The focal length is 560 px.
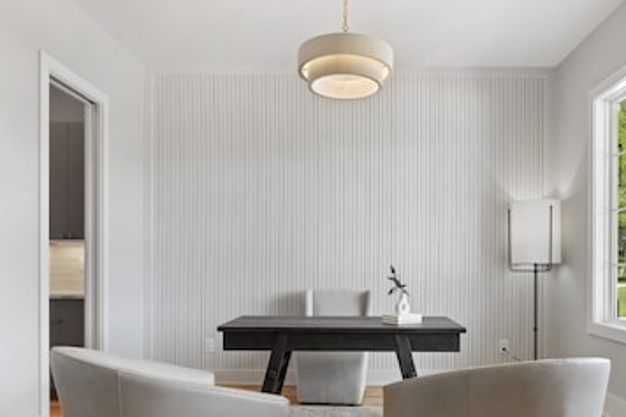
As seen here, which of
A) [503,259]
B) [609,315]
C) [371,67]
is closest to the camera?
[371,67]

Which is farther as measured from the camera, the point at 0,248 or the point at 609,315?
the point at 609,315

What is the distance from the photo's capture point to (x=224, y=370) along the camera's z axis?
462 centimetres

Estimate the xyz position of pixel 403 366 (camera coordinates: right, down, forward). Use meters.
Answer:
(0.49, 0.86, 2.95)

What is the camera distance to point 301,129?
4765 millimetres

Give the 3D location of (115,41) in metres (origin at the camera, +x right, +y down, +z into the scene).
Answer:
(-1.41, -1.18, 4.31)

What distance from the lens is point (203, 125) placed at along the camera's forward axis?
482 cm

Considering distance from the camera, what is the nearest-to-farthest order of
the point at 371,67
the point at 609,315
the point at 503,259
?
the point at 371,67 → the point at 609,315 → the point at 503,259

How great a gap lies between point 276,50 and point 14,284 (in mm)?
2480

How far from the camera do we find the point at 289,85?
15.8 feet

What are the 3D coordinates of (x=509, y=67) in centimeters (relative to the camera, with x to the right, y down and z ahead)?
(162, -114, 467)

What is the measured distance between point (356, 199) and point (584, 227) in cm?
176

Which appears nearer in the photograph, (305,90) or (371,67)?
(371,67)

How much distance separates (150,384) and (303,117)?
3364 millimetres

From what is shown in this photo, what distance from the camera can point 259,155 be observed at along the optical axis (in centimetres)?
477

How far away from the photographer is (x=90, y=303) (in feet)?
12.8

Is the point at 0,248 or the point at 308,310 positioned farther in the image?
the point at 308,310

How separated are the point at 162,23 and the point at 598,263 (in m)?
3.38

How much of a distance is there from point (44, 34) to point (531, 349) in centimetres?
408

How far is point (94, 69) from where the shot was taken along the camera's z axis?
3.96 m

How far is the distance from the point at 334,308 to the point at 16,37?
8.44 feet

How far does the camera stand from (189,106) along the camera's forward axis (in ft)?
15.9

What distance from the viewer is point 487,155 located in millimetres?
4670
